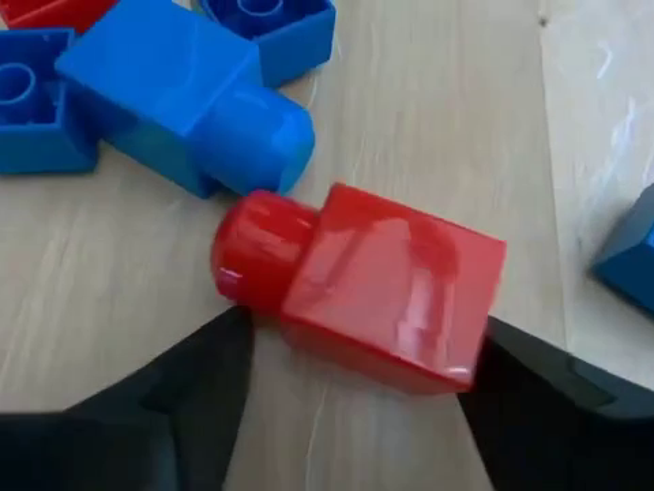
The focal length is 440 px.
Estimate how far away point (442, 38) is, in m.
0.147
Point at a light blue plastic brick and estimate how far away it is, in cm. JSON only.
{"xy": [161, 70], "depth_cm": 10.1}
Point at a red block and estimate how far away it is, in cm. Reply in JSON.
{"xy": [374, 274], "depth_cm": 8.3}
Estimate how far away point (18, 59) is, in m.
0.116
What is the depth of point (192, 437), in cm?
6.6
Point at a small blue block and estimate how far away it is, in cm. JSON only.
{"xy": [289, 26], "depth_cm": 11.8}
